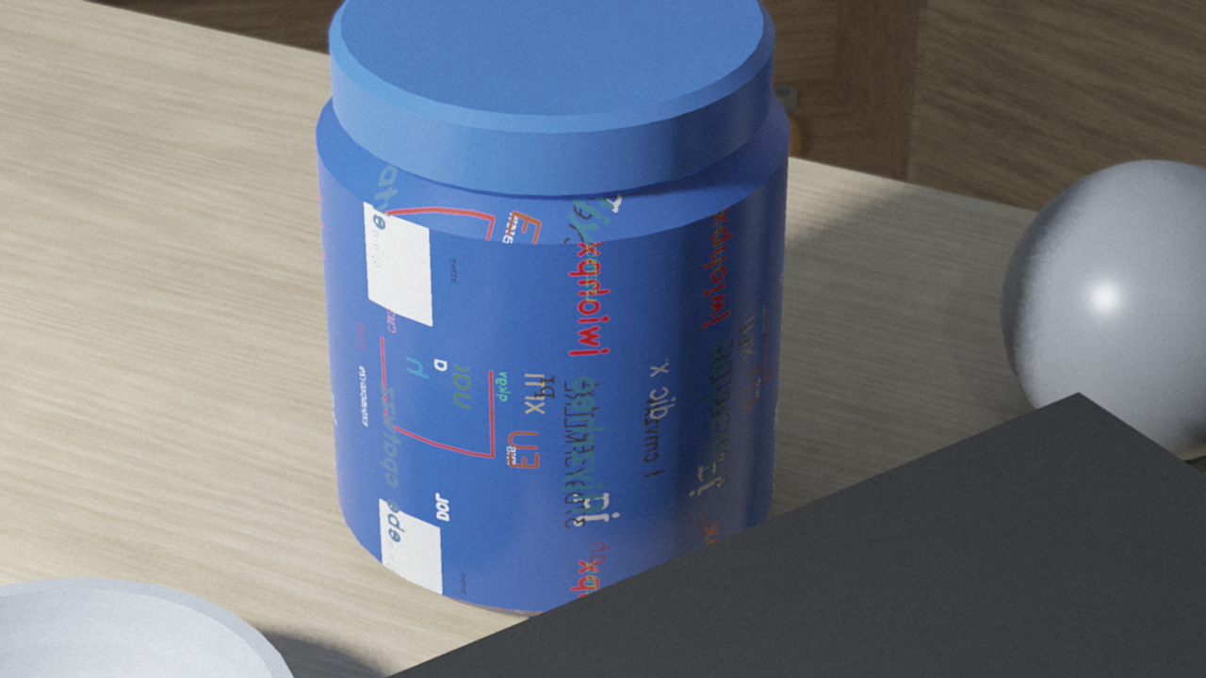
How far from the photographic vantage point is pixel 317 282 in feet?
1.840

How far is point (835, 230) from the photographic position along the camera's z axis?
1.904ft

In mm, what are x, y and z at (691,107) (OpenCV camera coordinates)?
(14, -36, 416)

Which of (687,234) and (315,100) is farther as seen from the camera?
(315,100)

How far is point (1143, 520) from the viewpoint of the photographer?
0.423m

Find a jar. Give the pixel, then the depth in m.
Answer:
[551,286], 0.421 m

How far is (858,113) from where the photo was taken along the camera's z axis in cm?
240.9

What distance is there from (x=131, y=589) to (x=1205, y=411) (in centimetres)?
19.2

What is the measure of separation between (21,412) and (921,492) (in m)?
0.188

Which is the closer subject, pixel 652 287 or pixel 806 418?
pixel 652 287

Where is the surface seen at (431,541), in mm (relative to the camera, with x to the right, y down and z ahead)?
(-30, 35, 455)

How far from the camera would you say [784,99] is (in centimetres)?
241.9

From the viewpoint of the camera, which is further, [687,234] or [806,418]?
[806,418]

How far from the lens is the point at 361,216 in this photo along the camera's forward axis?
1.411 ft

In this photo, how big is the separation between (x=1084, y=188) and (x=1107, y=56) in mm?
1628

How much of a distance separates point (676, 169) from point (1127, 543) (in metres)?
0.093

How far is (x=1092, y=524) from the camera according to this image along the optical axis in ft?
1.384

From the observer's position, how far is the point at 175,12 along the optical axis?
2330 mm
